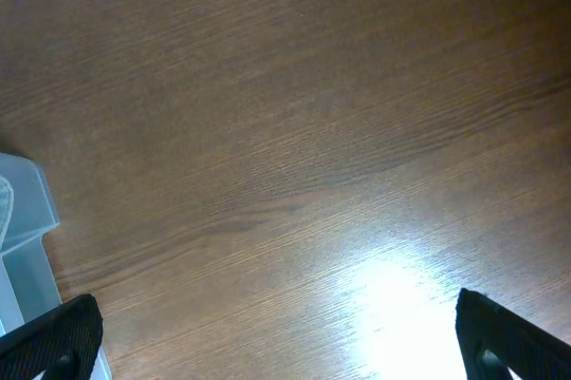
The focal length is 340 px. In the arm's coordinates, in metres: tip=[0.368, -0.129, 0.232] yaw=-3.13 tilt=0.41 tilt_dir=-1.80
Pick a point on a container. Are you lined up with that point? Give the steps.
Container: pixel (7, 283)
Spot straight below the gripper: (239, 216)
Offset right in the picture: about -0.146 m
Offset up in the picture: about -0.029 m
Picture right, in the arm's axes = (cos(yaw), sin(yaw)) = (cos(-3.13), sin(-3.13)) = (-1.000, -0.012)
Picture up, in the arm's axes = (-sin(yaw), cos(yaw)) = (0.012, -1.000)
Move = offset right * picture right + offset up * picture up = -0.146 * (-1.000, -0.012) + (-0.029) * (0.012, -1.000) = (0.146, 0.031) m
New position = tip + move = (0.368, -0.129) + (0.146, 0.031) = (0.514, -0.098) m
Distance to move = sqrt(0.146^2 + 0.031^2) = 0.149 m
Lined up (within 0.02 m)? 0.149 >= 0.02, so no
